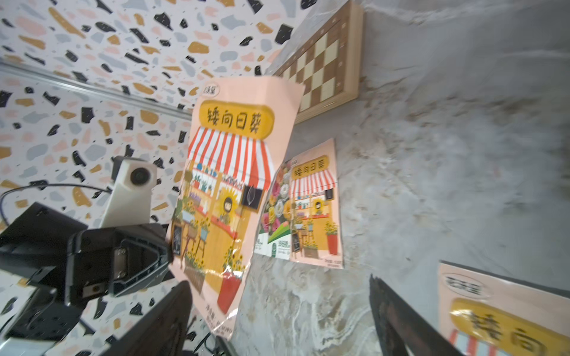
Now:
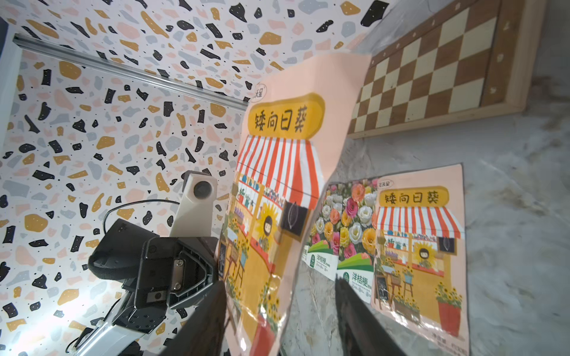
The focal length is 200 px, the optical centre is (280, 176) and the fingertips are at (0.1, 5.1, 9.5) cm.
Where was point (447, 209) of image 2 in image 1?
[328, 170]
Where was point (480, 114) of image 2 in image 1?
[338, 101]
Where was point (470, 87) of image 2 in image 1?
[329, 83]
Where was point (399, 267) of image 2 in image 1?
[305, 222]
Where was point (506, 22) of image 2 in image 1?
[342, 42]
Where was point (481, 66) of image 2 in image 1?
[333, 69]
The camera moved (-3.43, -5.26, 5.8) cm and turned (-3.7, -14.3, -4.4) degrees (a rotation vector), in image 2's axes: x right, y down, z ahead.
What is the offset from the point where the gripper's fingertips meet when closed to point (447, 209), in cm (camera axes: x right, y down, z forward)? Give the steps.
Match in image 1: (328, 170)
Lens distortion: small
Without the rotation = (328, 170) rotated by (3.7, 14.3, 4.4) degrees = (387, 162)
Disparity in x = 387 - 447 = -60 px
Pixels from centre = 387 - 280 = 107 px
Depth = (focal length * move right - pixels from centre * move ahead) / disparity = (200 * (-3.43) - 107 * 5.8) / (-60) = (-686 - 620.6) / (-60) = -1306.6 / (-60) = 21.8 cm
Right of the camera ≈ 18.2 cm
Down from the camera ≈ 3.4 cm
From the fingertips = (right, down, depth) - fingertips = (18.2, 3.4, 21.8) - (0.1, 5.1, 9.5) = (18.1, -1.7, 12.3) cm
If I closed now, would that point be between the fingertips? no
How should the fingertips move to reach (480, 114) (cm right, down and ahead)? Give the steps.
Match in image 1: (338, 101)
Lens distortion: small
Without the rotation = (338, 101) rotated by (3.7, 14.3, 4.4) degrees = (408, 83)
Disparity in x = 408 - 480 = -72 px
Pixels from centre = 408 - 280 = 128 px
Depth = (focal length * move right - pixels from centre * move ahead) / disparity = (200 * (-3.43) - 128 * 5.8) / (-72) = (-686 - 742.4) / (-72) = -1428.4 / (-72) = 19.8 cm
Right of the camera ≈ 19.8 cm
Down from the camera ≈ -5.8 cm
From the fingertips = (right, down, depth) - fingertips = (19.8, -5.8, 19.8) - (0.1, 5.1, 9.5) = (19.7, -10.9, 10.3) cm
If I closed now, would that point be between the fingertips? no
